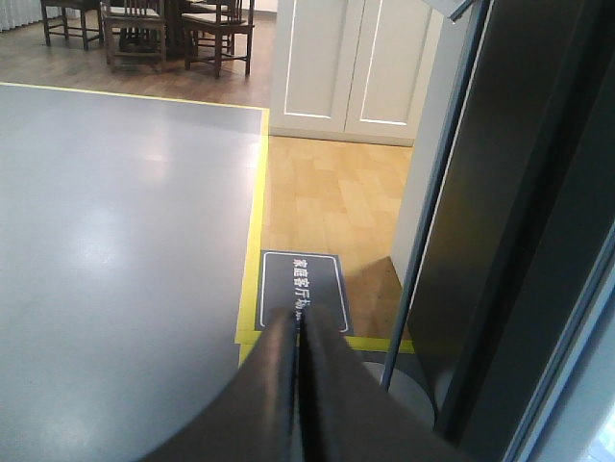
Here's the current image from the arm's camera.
What distance separates the dark floor sign near (302, 289) from the camera (m)? Round it. 1.7 m
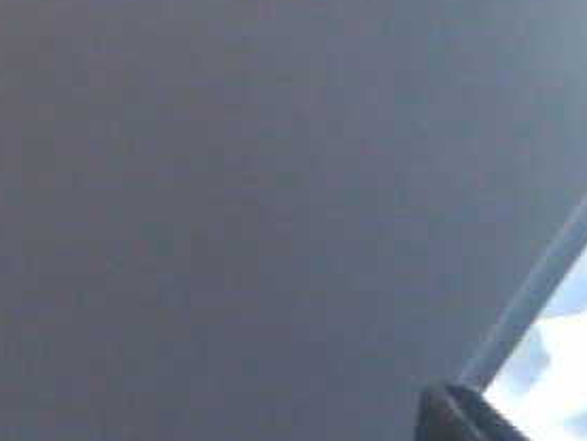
What distance separates the point at (3, 174) from the camera (m)? Round it. 0.3 m
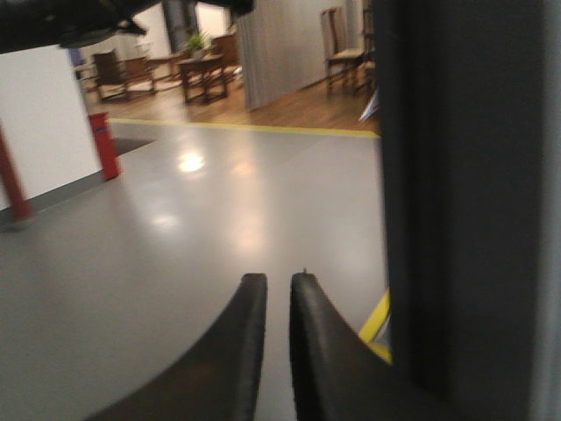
What distance separates the point at (525, 243) from the camera (m)? Round it. 0.2 m
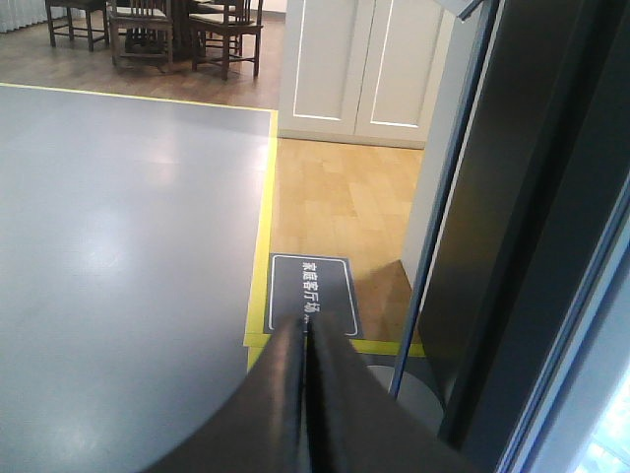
What distance separates the dark floor sign near (312, 293) from the camera (m)? Round it. 1.7 m
